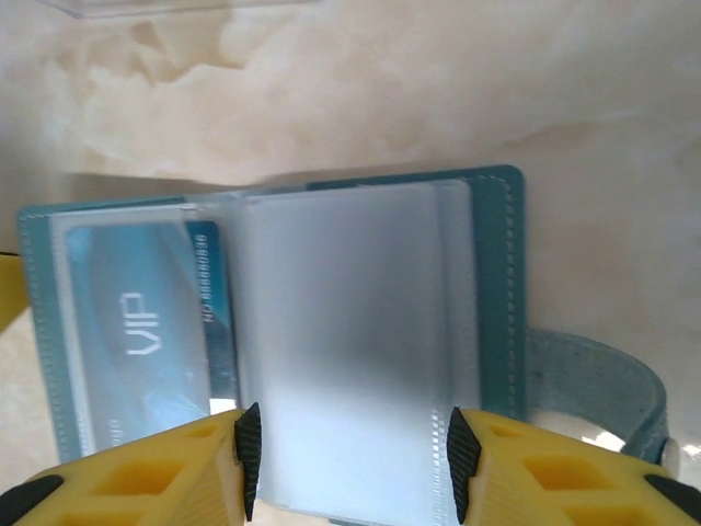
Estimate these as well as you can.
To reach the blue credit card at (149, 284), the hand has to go left.
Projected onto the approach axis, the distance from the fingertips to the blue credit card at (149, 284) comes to 0.052 m.
